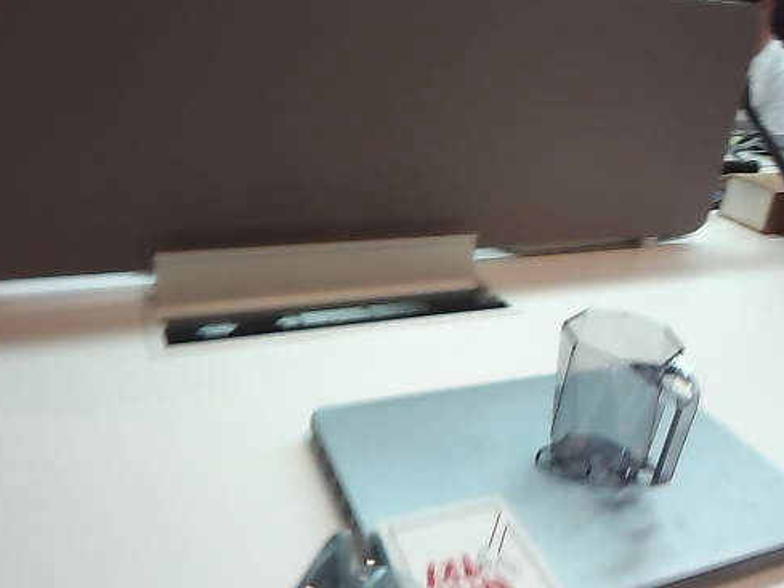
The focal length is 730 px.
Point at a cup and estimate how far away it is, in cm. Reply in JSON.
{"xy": [626, 402], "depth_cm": 48.3}
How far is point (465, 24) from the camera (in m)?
0.782
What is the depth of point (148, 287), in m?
0.782
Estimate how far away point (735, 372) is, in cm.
74.0
